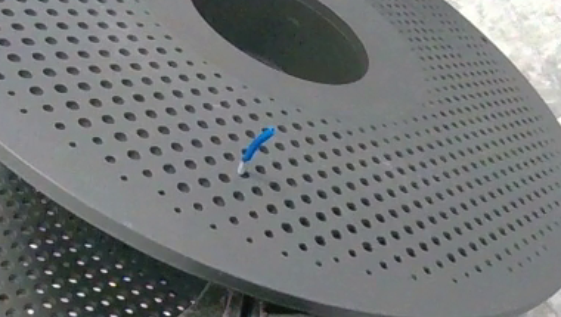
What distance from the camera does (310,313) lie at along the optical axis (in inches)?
4.37

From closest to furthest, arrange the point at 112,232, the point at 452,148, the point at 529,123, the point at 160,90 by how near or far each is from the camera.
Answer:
the point at 112,232, the point at 160,90, the point at 452,148, the point at 529,123

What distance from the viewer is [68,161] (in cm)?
10.5

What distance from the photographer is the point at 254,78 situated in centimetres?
14.7

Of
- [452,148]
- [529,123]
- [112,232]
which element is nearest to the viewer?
[112,232]

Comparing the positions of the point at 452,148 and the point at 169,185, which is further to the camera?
the point at 452,148

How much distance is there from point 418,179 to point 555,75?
215 mm

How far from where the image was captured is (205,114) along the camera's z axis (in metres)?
0.130

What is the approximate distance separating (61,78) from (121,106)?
1.2 cm

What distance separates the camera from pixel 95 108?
117 millimetres

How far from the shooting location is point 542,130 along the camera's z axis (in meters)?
0.191

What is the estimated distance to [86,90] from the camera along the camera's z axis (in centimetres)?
12.1

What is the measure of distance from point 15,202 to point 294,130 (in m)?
0.084

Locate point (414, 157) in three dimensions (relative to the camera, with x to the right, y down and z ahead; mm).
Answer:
(32, 0, 152)

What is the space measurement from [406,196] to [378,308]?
3.4 cm

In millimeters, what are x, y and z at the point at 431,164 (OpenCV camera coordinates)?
(37, 2, 156)

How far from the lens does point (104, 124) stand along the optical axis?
11.5cm

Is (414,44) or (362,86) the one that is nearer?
(362,86)

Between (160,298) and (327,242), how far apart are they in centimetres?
6.2

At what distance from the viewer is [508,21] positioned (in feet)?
1.150

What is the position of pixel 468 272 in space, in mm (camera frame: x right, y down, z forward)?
(39, 24, 131)

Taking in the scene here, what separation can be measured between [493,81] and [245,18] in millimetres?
80

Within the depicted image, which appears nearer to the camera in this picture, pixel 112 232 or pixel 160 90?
pixel 112 232
